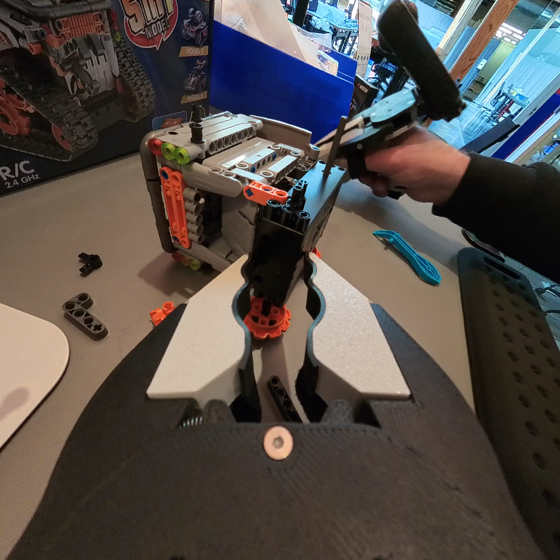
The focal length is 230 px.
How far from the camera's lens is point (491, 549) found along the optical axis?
0.037m

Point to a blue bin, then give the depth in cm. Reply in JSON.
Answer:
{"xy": [278, 85], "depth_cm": 34.5}

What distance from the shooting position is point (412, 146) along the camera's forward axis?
278mm

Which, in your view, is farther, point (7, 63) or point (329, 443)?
point (7, 63)

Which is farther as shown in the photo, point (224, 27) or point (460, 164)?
point (224, 27)

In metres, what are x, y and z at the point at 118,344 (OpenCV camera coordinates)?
(-0.104, 0.042, 0.152)

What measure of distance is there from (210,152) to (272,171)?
3.8 cm

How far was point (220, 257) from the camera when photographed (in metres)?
0.165

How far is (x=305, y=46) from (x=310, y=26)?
17.450ft

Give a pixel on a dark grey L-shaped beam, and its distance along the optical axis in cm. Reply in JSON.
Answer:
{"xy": [85, 315], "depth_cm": 14.9}

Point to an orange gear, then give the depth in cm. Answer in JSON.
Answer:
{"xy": [266, 321], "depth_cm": 16.3}

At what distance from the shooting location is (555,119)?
274.4 cm

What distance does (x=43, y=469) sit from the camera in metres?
0.112

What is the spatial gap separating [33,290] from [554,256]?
49.4 cm

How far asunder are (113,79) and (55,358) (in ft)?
0.764

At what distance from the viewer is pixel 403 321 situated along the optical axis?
0.236m

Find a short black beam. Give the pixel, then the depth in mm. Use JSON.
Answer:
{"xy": [281, 397], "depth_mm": 154}

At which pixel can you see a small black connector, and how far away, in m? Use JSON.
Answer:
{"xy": [89, 262], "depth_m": 0.171}

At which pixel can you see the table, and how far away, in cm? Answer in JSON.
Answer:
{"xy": [91, 212], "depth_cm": 20.4}

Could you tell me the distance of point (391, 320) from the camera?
0.085 meters

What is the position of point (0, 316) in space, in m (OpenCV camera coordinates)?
(-0.166, 0.022, 0.139)

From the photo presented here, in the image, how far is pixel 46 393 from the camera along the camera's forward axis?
0.126 m

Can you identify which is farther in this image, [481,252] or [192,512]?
[481,252]
